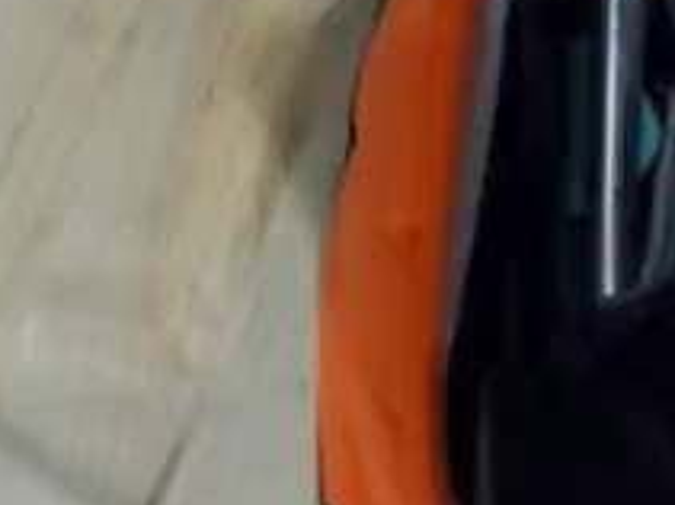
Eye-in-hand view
**camera to the point at (305, 362) distance pls
Round it.**
The point at (305, 362) sits about 0.29 m away.

**camera to the slim black pen at (625, 110) distance pls
Round it.**
Its depth is about 0.23 m.

**Where along the depth axis is the bag at (414, 413), counting from the camera? Round it.**
Somewhere near 0.20 m.

**What depth would a depth sensor at the camera report for the point at (231, 142)? Round it.**
The depth is 0.28 m.

**What distance separates the point at (468, 186) from the camera? Round it.**
Roughly 0.20 m.

